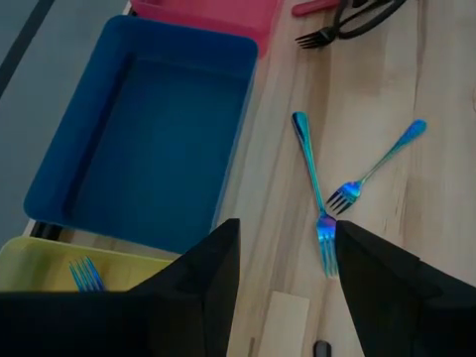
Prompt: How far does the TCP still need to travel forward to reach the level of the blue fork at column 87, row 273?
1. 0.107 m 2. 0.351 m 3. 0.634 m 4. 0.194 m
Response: 4.

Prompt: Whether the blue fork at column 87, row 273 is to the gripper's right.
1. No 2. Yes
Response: 1.

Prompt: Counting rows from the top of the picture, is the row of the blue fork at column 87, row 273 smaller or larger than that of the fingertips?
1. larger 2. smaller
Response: 1.

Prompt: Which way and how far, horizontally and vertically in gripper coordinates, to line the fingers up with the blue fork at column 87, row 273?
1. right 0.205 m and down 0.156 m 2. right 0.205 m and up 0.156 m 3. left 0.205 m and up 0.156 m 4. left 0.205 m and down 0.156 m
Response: 4.

